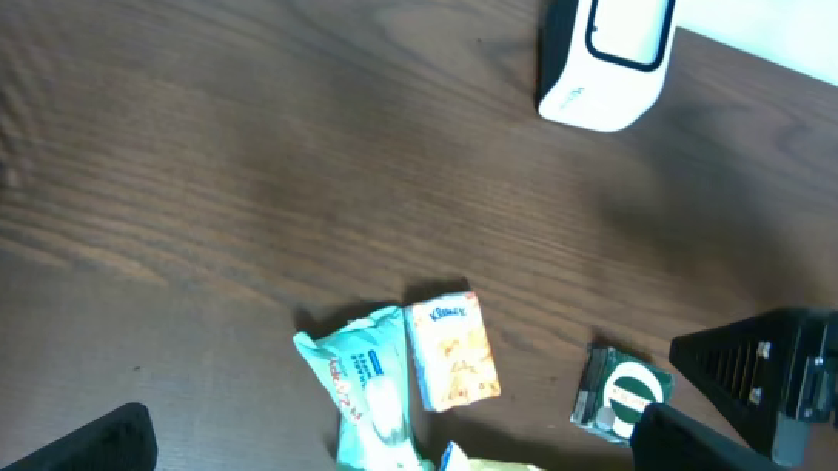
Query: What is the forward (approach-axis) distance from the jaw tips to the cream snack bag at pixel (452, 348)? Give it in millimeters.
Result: About 205 millimeters
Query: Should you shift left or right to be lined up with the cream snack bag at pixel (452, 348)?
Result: Right
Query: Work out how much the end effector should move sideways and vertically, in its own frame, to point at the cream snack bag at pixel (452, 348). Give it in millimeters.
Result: 43 millimeters right and 131 millimeters down
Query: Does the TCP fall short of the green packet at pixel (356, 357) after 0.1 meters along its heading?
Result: Yep
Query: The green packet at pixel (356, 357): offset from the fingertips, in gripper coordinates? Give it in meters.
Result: 0.020 meters left, 0.124 meters down and 0.185 meters forward
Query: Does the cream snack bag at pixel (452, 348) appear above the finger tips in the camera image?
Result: Yep
